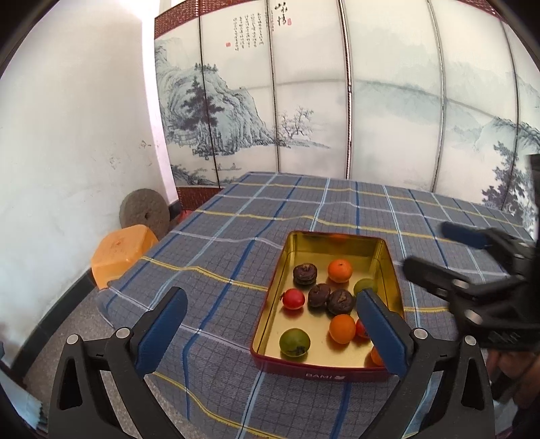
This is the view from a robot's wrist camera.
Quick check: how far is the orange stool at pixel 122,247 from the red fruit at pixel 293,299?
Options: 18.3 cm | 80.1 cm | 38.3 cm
80.1 cm
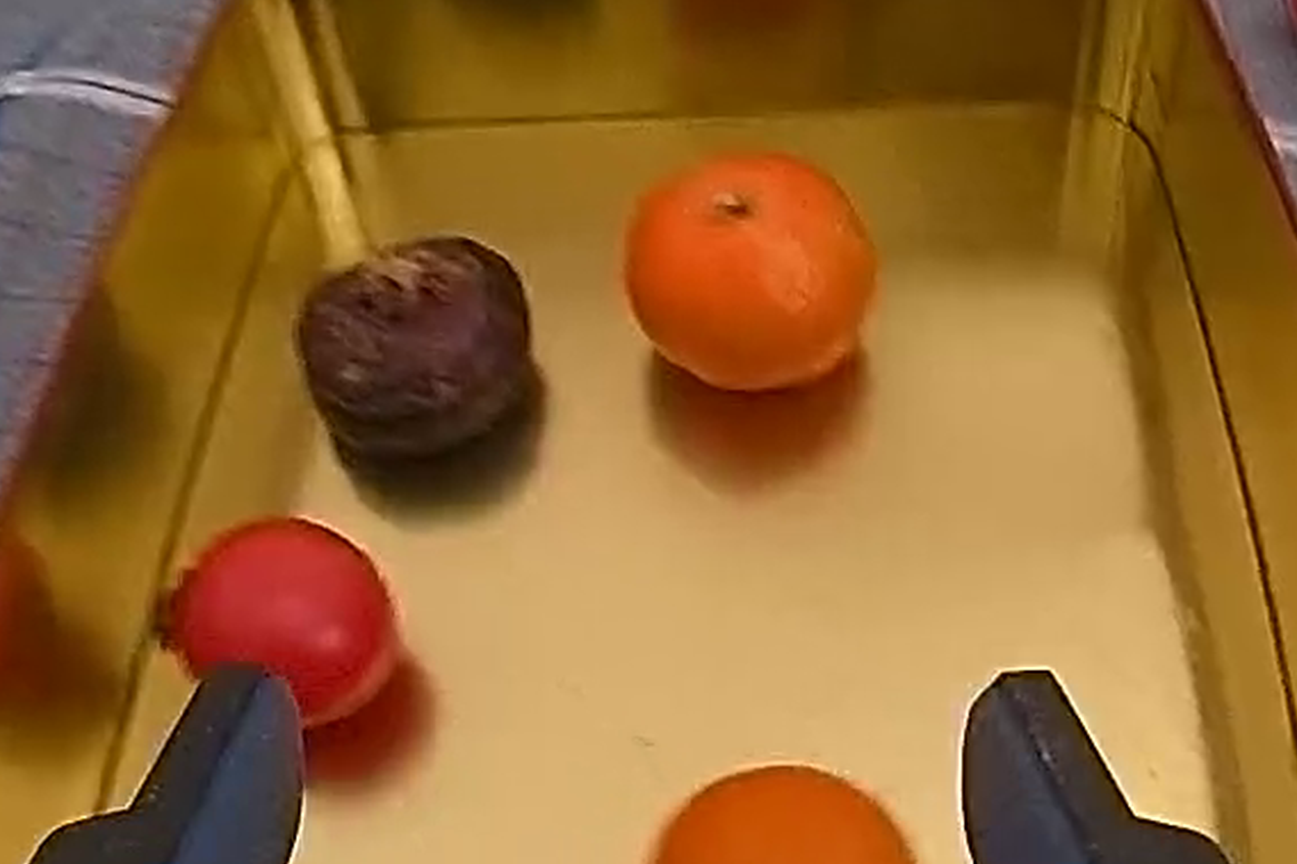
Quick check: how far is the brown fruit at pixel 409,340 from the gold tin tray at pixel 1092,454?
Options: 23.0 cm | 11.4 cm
11.4 cm
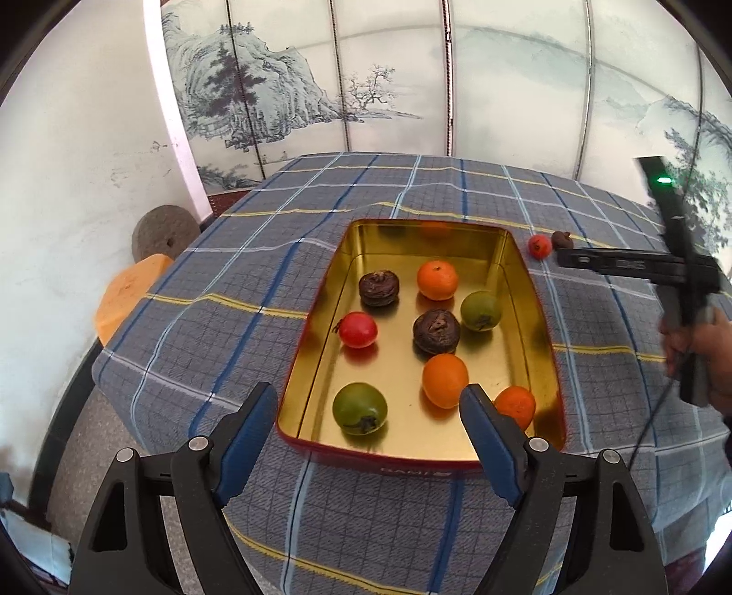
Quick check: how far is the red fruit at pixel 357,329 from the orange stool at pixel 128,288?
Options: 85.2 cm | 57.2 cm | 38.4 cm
85.2 cm
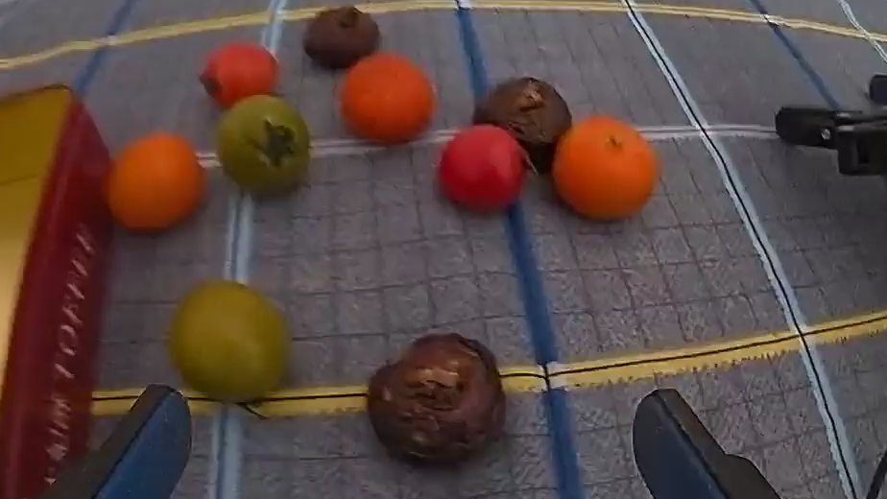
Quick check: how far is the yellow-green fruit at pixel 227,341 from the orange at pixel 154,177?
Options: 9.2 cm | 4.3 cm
9.2 cm
